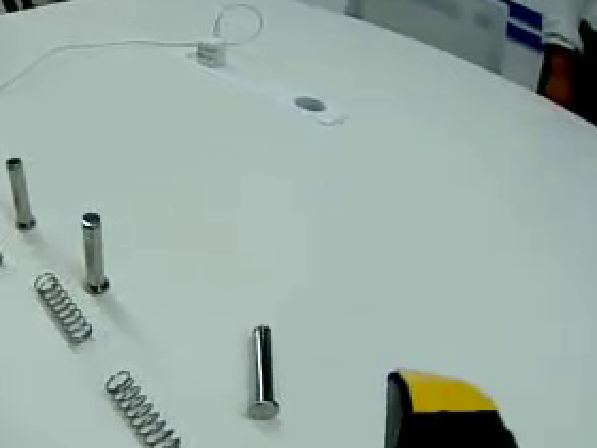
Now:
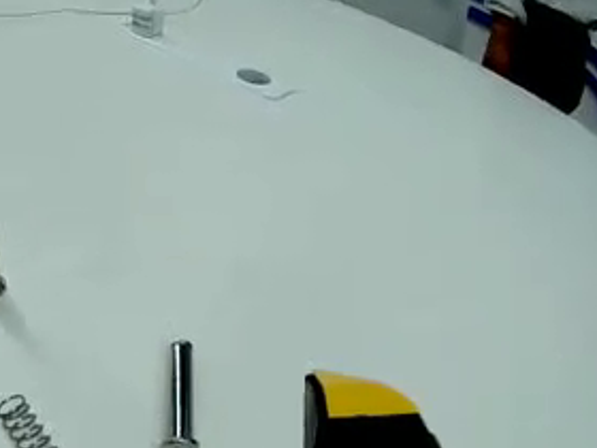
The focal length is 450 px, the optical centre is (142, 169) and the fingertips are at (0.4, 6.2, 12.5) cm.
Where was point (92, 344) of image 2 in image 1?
[186, 330]
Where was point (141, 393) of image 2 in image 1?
[229, 370]
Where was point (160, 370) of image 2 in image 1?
[244, 350]
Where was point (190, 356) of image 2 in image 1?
[269, 339]
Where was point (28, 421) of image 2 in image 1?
[134, 392]
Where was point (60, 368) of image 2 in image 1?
[159, 350]
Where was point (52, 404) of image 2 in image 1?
[153, 379]
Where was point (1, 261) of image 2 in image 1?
[105, 263]
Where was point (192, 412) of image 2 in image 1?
[273, 384]
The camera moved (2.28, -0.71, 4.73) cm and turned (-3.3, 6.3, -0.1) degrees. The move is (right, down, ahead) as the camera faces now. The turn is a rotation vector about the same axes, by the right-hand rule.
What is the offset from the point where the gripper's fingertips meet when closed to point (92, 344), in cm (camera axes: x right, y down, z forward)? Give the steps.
In image 1: (186, 330)
Lens distortion: too large to triangulate
Estimated depth ~ 21.7 cm
Right of the camera ~ -2.5 cm
Down from the camera ~ 9.0 cm
Offset = (right, down, depth) - fingertips = (-2.5, 9.0, 21.7) - (0.4, 6.2, 12.5) = (-2.9, 2.8, 9.2) cm
Would closing now pinch that exact spot? no
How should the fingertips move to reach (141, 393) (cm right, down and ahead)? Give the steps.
In image 1: (229, 370)
Lens distortion: significant, but it mostly cancels in the depth
Without the rotation = (229, 370) rotated by (3.3, -6.3, 0.1) degrees = (177, 337)
Disparity in y = 337 - 393 = -56 px
Pixels from centre = 337 - 169 = 168 px
Depth = (focal length * move down - pixels from centre * move ahead) / disparity = (450 * (-0.71) - 168 * 4.73) / (-56) = (-319.5 - 794.64) / (-56) = -1114.14 / (-56) = 19.9 cm
Right of the camera ~ 0.0 cm
Down from the camera ~ 10.8 cm
Offset = (right, down, depth) - fingertips = (0.0, 10.8, 19.9) - (0.4, 6.2, 12.5) = (-0.4, 4.6, 7.4) cm
Would closing now pinch that exact spot? no
